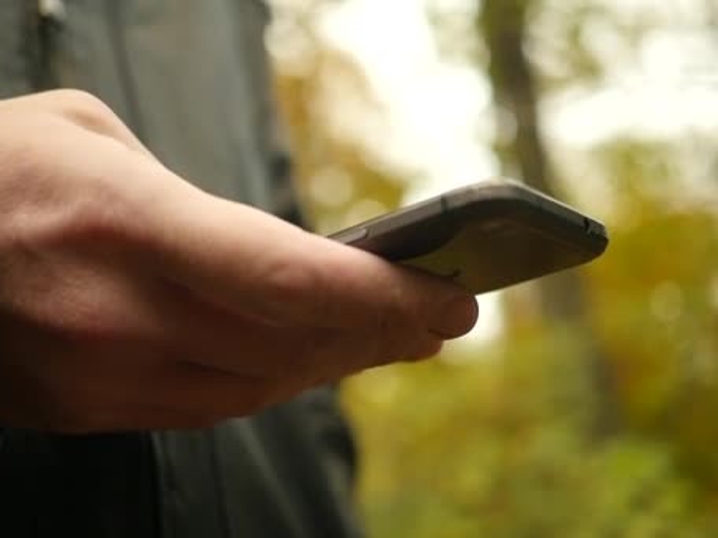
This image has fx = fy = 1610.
Q1. Estimate the distance between the camera and the smartphone at <482, 236>.
A1. 469 mm

